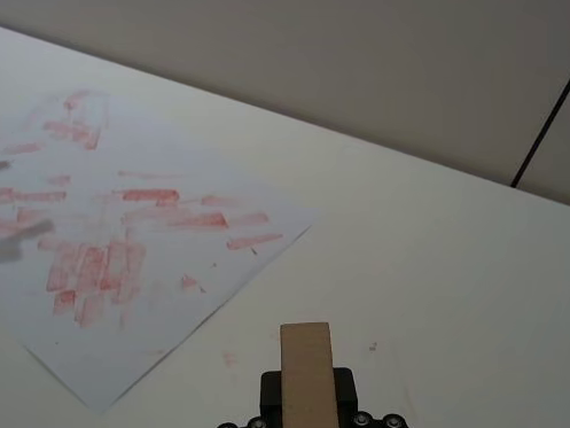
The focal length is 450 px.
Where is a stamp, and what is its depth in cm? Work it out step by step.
Position in the image: (307, 396)
Endpoints: (282, 398), (334, 395)
Size in the image = √((334 − 282)² + (398 − 395)²) = 52 px
Real size ≈ 1.7 cm
Depth = focal length × real size / size in the image = 450 × 1.7 / 52 = 14.7 cm
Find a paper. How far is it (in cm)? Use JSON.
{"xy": [102, 239], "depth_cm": 32.5}
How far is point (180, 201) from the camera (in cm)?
35.8
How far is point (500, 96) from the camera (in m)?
0.365
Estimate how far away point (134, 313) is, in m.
0.289
